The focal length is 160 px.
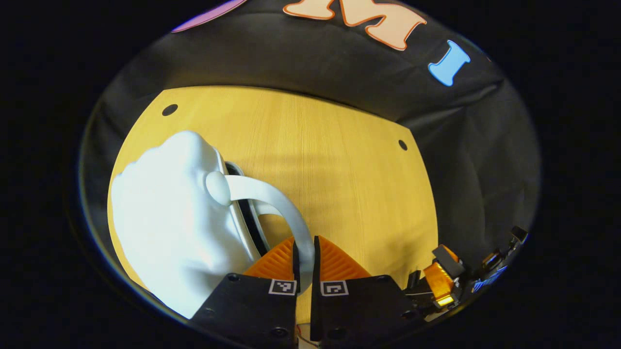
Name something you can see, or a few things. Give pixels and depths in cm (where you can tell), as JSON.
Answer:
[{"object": "pale blue suitcase", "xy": [170, 228]}, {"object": "wooden table", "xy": [339, 169], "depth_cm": 39.4}]

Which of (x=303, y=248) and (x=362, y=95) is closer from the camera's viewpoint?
(x=303, y=248)

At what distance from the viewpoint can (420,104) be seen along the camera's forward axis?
43.8cm

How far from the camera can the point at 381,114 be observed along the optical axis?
0.532 m

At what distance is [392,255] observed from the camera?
33.1 centimetres

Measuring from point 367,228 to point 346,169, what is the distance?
0.179 meters

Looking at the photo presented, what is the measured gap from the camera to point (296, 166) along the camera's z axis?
13.94 inches

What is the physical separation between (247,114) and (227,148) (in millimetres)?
131

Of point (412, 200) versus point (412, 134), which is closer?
point (412, 200)

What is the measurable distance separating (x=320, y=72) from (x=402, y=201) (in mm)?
506

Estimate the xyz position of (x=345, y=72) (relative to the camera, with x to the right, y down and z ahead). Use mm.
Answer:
(100, -339, 341)

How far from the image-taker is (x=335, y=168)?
391mm

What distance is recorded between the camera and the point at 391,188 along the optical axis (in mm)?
434

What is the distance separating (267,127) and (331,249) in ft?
1.156

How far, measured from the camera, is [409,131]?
63.3cm

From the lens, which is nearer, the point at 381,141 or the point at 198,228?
the point at 198,228

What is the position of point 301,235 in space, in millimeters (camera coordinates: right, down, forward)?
(-8, 56, 122)

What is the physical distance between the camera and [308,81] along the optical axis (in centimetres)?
38.2
